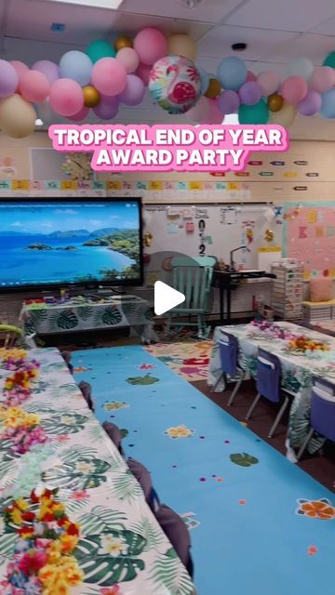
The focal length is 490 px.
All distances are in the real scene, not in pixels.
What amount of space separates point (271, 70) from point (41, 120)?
7.13ft

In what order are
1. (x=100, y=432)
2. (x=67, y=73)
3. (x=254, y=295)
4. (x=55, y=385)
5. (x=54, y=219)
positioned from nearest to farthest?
(x=100, y=432) < (x=55, y=385) < (x=67, y=73) < (x=54, y=219) < (x=254, y=295)

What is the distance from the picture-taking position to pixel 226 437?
3.49 m

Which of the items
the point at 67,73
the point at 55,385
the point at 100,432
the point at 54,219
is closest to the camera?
the point at 100,432

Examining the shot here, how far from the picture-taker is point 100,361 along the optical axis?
5500 mm

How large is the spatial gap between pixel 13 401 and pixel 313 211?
6.26 m

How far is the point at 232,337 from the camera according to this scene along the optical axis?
4082 millimetres

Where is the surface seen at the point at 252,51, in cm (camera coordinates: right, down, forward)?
(72, -208, 412)

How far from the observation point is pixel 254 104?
4145 mm

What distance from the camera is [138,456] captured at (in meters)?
3.21

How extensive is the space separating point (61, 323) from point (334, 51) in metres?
3.98

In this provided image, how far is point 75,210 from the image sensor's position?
20.8ft

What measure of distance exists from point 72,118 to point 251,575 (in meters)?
3.50

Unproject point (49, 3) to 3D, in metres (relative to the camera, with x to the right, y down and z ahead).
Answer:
(-0.75, -1.88, 3.11)

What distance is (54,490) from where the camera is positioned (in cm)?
170

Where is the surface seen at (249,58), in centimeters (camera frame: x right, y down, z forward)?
(72, -210, 428)

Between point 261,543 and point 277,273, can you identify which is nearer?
point 261,543

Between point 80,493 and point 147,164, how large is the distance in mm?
3833

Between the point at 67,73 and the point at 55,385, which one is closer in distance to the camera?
the point at 55,385

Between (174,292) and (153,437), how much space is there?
347 centimetres

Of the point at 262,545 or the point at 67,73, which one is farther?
the point at 67,73

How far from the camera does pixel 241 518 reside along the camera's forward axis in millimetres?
2525

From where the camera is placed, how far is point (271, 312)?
24.2 ft
